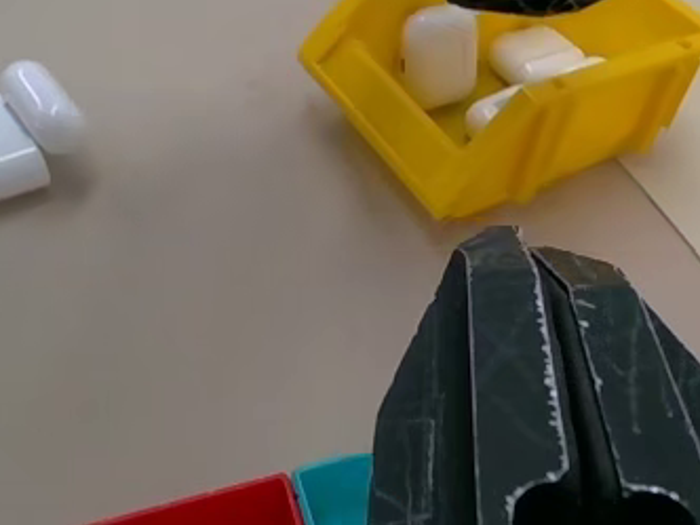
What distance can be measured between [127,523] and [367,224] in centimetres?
16.9

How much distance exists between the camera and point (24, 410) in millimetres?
295

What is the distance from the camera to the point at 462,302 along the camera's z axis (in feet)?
0.25

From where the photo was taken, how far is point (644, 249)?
0.38 metres

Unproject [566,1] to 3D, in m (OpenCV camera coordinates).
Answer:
(0.091, -0.111, 0.336)

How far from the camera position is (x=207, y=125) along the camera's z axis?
0.40m

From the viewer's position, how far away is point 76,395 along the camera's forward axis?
0.988ft

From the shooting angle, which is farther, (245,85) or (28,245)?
(245,85)

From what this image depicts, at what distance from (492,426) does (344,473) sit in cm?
20.9

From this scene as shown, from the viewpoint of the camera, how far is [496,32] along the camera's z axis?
451 millimetres

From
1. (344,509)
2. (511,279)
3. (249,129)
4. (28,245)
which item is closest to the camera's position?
(511,279)

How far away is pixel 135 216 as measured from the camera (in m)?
0.36

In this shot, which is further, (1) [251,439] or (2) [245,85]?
(2) [245,85]

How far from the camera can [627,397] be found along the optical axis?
2.49 inches

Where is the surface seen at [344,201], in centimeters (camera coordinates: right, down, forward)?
(-0.2, -2.8, 37.7)

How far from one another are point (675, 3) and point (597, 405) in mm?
397

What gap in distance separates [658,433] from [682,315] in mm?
326

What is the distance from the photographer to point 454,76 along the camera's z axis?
41.2 cm

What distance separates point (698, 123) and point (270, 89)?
0.801 feet

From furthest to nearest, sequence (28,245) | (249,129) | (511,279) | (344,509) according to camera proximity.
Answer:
(249,129), (28,245), (344,509), (511,279)

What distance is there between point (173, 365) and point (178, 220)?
0.237 ft

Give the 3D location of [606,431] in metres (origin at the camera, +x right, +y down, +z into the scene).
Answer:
(0.019, 0.013, 0.061)

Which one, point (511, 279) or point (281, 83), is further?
point (281, 83)
